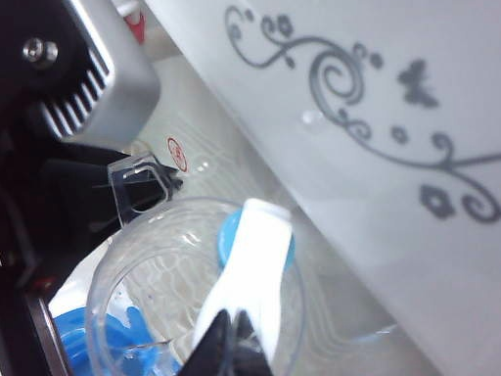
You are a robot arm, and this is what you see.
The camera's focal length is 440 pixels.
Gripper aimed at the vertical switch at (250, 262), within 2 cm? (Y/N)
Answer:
Y
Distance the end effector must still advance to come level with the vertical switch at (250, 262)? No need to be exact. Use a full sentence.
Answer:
The approach depth from the fingertips to the vertical switch at (250, 262) is about 2 cm.
